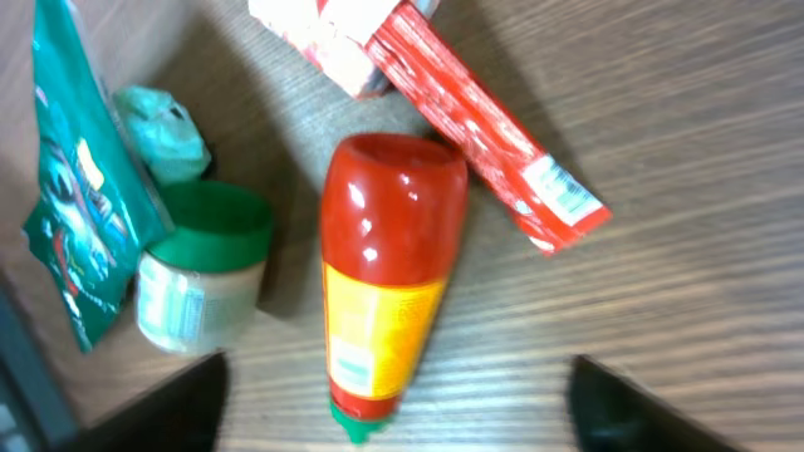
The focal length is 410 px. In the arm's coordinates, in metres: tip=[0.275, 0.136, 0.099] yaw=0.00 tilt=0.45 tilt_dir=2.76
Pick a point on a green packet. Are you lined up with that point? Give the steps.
Green packet: pixel (98, 217)
Going straight down, the gripper lands at: (497, 239)
Offset right in the picture ≈ -0.193 m
Offset up in the picture ≈ 0.006 m
Picture right, in the arm's axes = (cos(yaw), sin(yaw)) = (cos(0.00), sin(0.00)) = (1.000, 0.000)
Picture up, in the arm's axes = (-sin(yaw), cos(yaw)) = (0.000, 1.000)
Move = offset right × picture right + offset up × picture up = -0.193 × (1.000, 0.000) + 0.006 × (0.000, 1.000) = (-0.193, 0.006) m
Target = tip + move = (0.275, 0.136) + (-0.193, 0.006) = (0.082, 0.142) m
Length of the move = √((-0.193)² + 0.006²) = 0.193 m
Lined up (within 0.02 m)? 0.193 ≥ 0.02, so no
